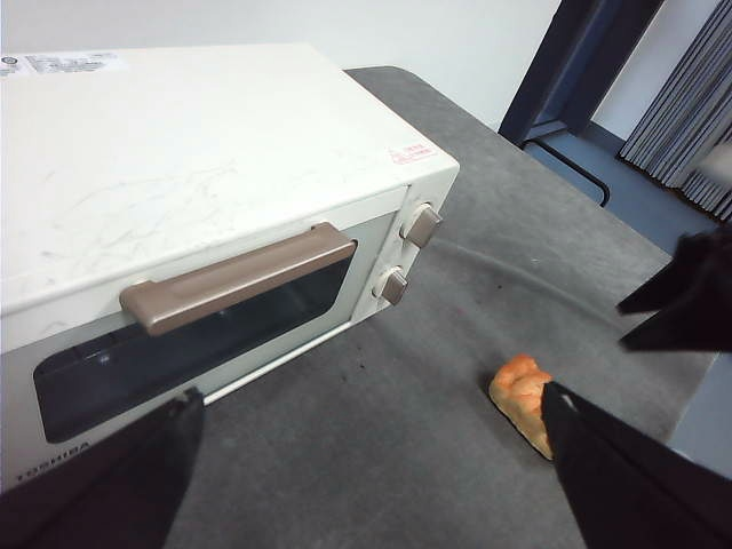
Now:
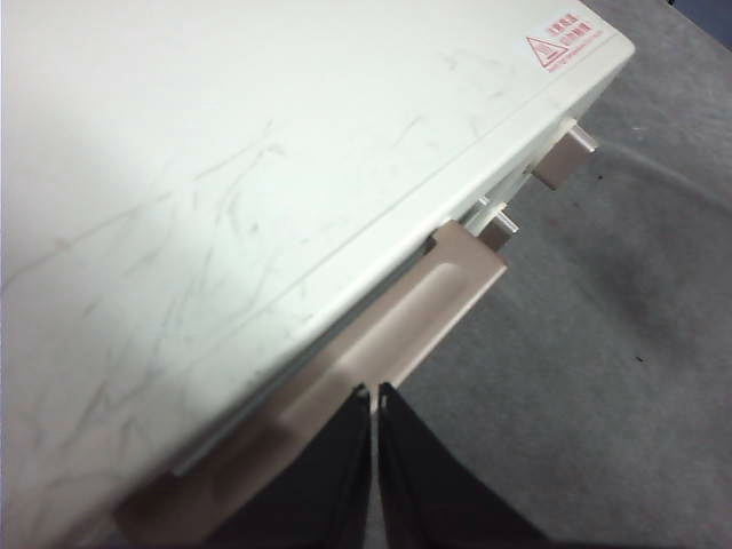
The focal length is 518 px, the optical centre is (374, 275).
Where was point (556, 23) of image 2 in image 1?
[410, 147]
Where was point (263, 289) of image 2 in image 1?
[212, 215]
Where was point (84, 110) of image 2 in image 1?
[142, 141]
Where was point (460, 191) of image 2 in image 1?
[328, 201]
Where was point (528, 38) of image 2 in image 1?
[390, 150]
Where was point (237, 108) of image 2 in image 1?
[217, 152]
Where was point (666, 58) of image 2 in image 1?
[564, 218]
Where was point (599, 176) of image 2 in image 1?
[499, 286]
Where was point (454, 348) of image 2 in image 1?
[366, 381]
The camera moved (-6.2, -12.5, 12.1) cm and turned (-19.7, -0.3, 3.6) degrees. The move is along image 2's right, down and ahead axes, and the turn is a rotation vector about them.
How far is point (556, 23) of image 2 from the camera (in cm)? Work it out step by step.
Match in image 1: (410, 147)
Lens distortion: small
Corrected for the turn = (410, 147) rotated by (19.7, 0.3, -3.6) degrees = (403, -72)
Parallax in x = 403 − 556 = -153 px
Pixels from centre = 403 − 374 = 29 px
Depth = (focal length × move right − pixels from centre × move ahead) / parallax = (518 × (-6.2) − 29 × 12.1) / (-153) = (-3211.6 − 350.9) / (-153) = -3562.5 / (-153) = 23.3 cm
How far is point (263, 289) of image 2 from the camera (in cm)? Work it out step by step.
Match in image 1: (212, 215)
Lens distortion: small
Corrected for the turn = (212, 215) rotated by (19.7, 0.3, -3.6) degrees = (189, 31)
Parallax in y = 31 − 289 = -258 px
Pixels from centre = 31 − 275 = -244 px
Depth = (focal length × move down − pixels from centre × move ahead) / parallax = (518 × (-12.5) − (-244) × 12.1) / (-258) = (-6475 − (-2952.4)) / (-258) = -3522.6 / (-258) = 13.7 cm
